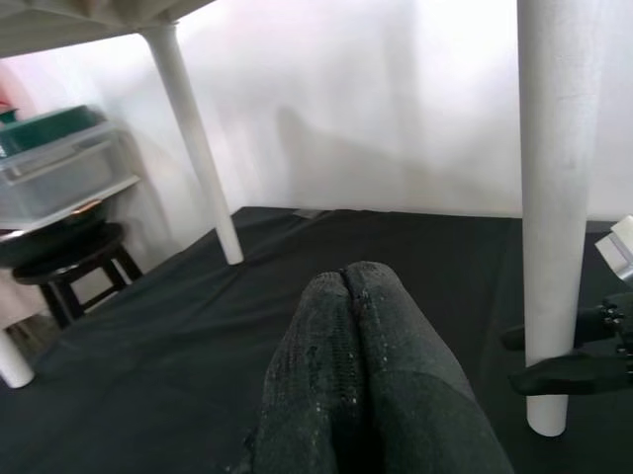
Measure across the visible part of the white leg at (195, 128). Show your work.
Physical size ≈ 37.2 cm
Endpoints: (157, 26), (242, 252)
Apparent size = √((242 − 157)² + (252 − 26)²) = 241 px
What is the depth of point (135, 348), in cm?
57.5
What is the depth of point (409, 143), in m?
0.633
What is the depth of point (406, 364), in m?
0.062
